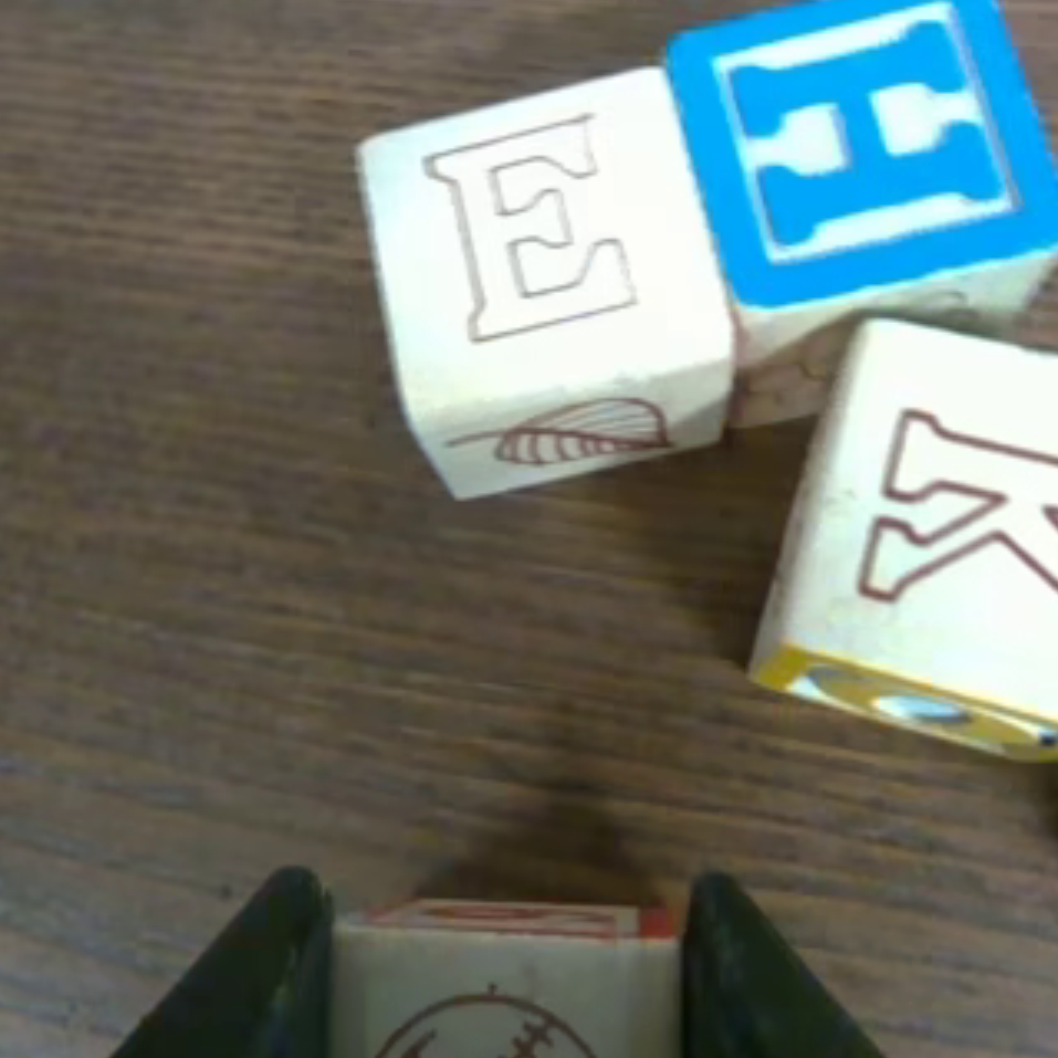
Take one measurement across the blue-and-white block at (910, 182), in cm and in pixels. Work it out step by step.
Physical size ≈ 3.1 cm
Edges: (715, 229), (1051, 149)
Size in the image = √((1051 − 715)² + (229 − 149)²) = 345 px
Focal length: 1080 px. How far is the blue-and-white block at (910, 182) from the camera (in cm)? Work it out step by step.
Depth = focal length × physical size ÷ size in the image = 1080 × 3.1 ÷ 345 = 9.7 cm
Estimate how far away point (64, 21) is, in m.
0.155
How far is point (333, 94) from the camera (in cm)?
14.6
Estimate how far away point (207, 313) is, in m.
0.140
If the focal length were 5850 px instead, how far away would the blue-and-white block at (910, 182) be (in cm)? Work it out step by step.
Depth = focal length × physical size ÷ size in the image = 5850 × 3.1 ÷ 345 = 52.6 cm
